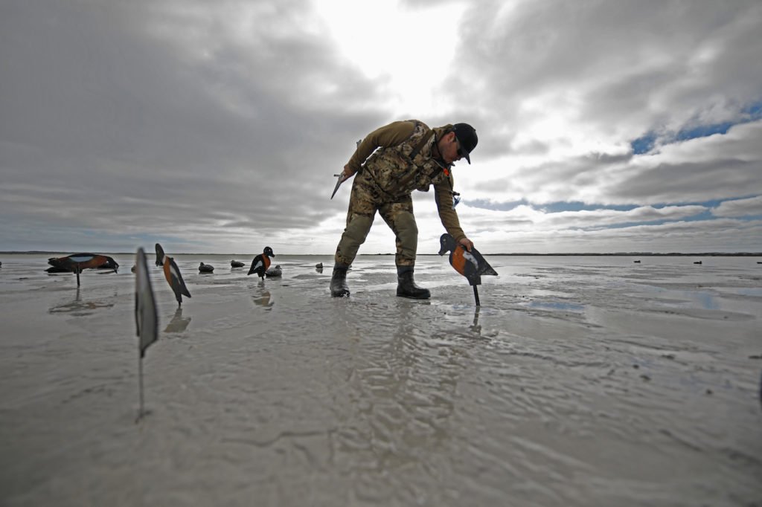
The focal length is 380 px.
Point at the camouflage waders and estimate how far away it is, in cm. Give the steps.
Pixel: (366, 215)
Edges: (351, 195), (414, 256)
Span in pixels = √((414 − 351)² + (256 − 195)²) = 88 px
Real span ≈ 65.3 cm
Depth = focal length × real span ÷ span in pixels = 380 × 65.3 ÷ 88 = 282.0 cm
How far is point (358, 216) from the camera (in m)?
2.85
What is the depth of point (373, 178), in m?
2.77
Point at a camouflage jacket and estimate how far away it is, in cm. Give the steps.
Pixel: (408, 165)
Edges: (372, 131), (465, 233)
Span in pixels = √((465 − 372)² + (233 − 131)²) = 138 px
Real span ≈ 97.3 cm
Depth = focal length × real span ÷ span in pixels = 380 × 97.3 ÷ 138 = 267.9 cm
